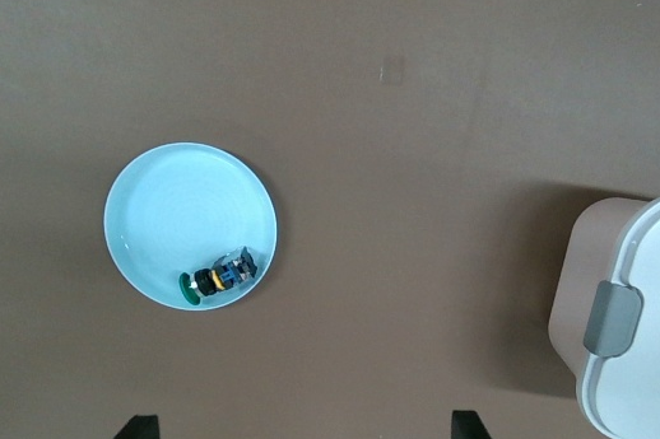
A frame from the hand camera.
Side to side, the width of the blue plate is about 184 millimetres.
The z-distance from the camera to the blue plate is 541 millimetres.
